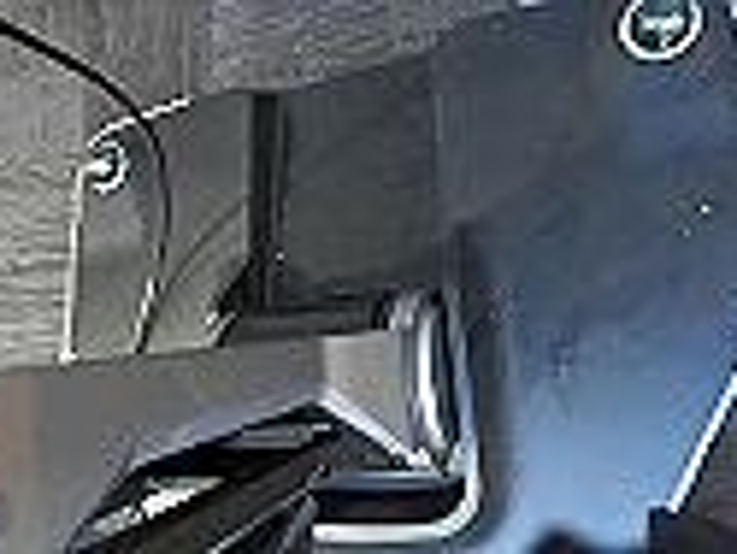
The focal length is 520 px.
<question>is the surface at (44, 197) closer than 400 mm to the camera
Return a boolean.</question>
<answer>false</answer>
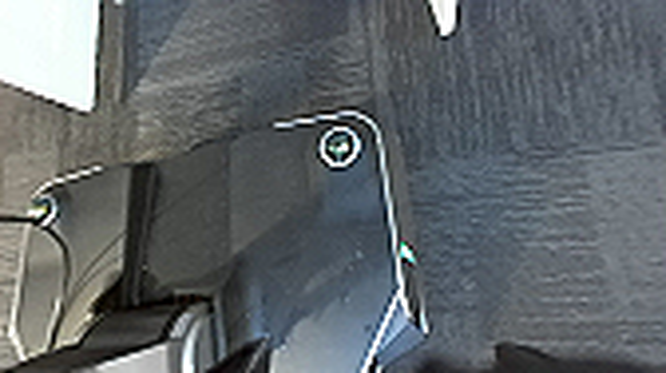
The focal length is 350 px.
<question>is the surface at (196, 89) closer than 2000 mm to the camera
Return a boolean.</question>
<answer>true</answer>
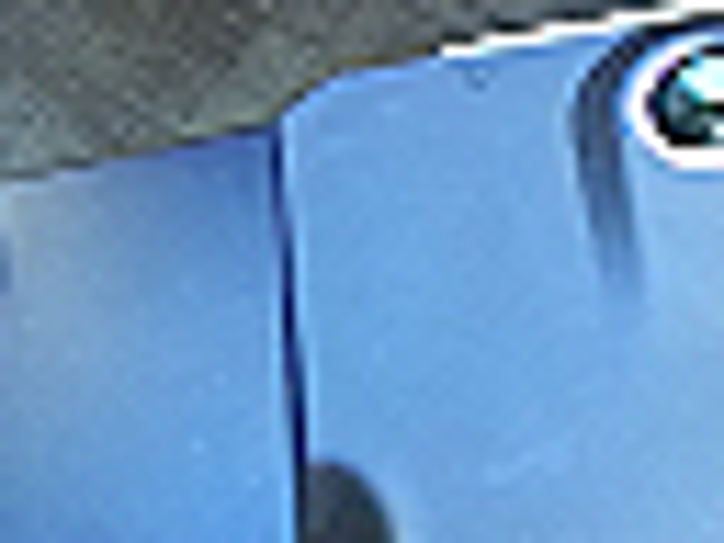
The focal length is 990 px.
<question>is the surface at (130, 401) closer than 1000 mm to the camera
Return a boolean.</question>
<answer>true</answer>
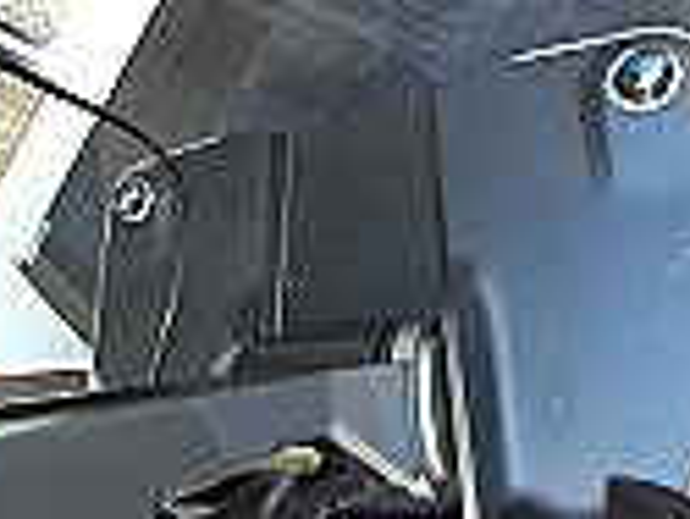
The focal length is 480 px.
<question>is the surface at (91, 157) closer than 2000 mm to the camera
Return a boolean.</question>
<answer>true</answer>
